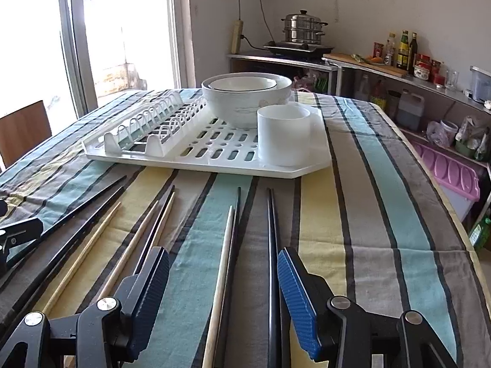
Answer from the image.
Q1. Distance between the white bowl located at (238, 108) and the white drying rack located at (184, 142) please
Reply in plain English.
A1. Somewhere around 98 mm.

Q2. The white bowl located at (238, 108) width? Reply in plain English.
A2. Maybe 130 mm.

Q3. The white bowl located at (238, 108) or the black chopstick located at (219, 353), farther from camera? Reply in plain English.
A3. The farther one is the white bowl.

